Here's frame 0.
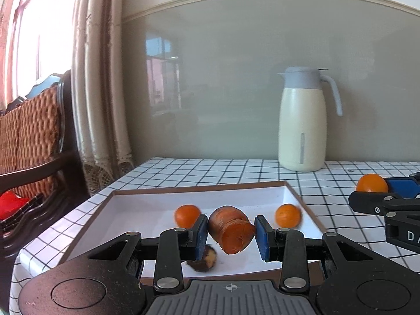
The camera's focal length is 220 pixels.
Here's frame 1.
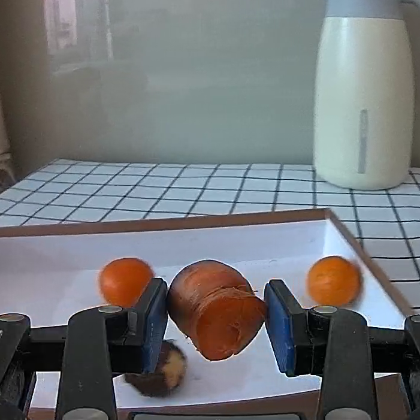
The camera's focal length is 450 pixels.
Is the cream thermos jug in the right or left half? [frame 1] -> Right
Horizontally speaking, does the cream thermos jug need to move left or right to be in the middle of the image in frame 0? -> Left
